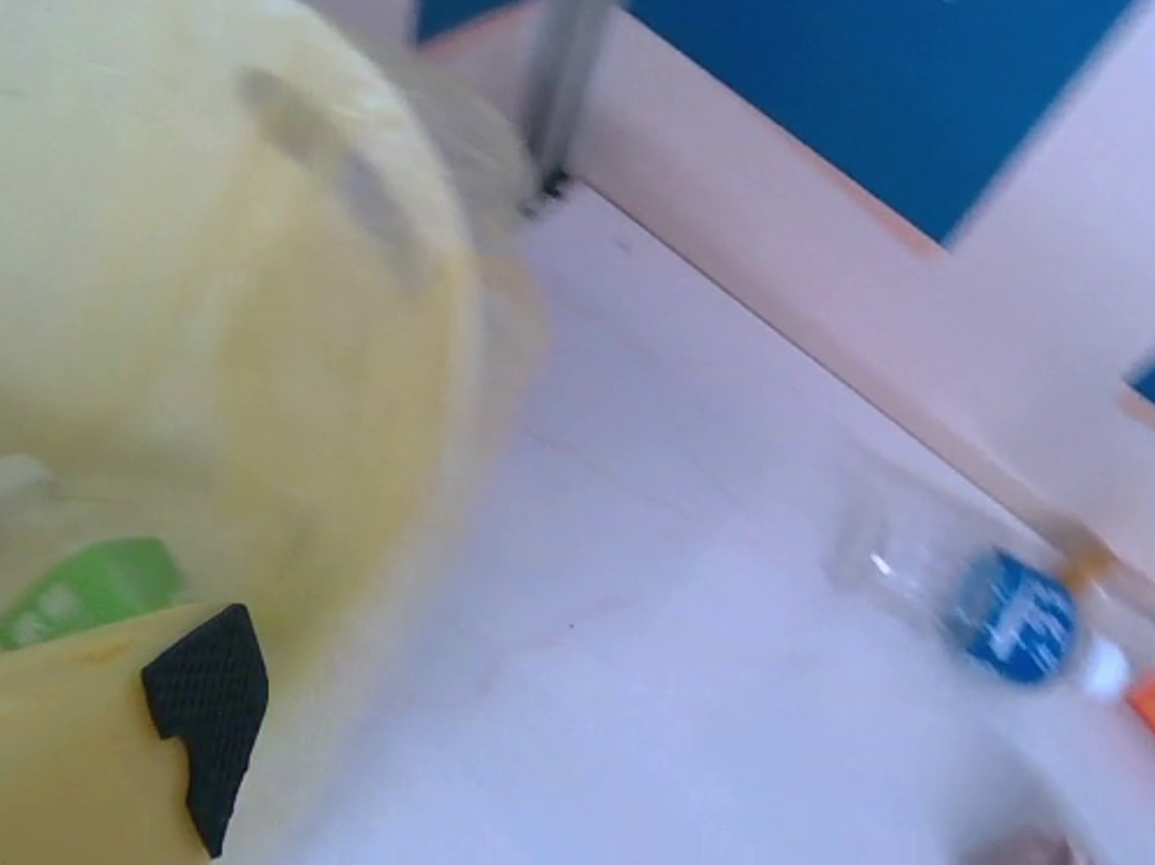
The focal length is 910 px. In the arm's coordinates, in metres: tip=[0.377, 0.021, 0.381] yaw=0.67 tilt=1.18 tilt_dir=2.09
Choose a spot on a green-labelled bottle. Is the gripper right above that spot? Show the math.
Green-labelled bottle: at (89, 588)
Spot straight below the gripper: below the picture
Error right in the picture ≈ -0.137 m
Error up in the picture ≈ 0.099 m
Picture right, in the arm's axes = (cos(yaw), sin(yaw)) = (cos(0.67), sin(0.67)) = (0.784, 0.621)
Picture up, in the arm's axes = (-sin(yaw), cos(yaw)) = (-0.621, 0.784)
Move = error right × picture right + error up × picture up = -0.137 × (0.784, 0.621) + 0.099 × (-0.621, 0.784) = (-0.169, -0.007) m
Target = tip + move = (0.377, 0.021) + (-0.169, -0.007) = (0.208, 0.014) m
Distance to move = √((-0.169)² + (-0.007)²) = 0.169 m
Lined up (within 0.02 m)? 0.169 ≥ 0.02, so no
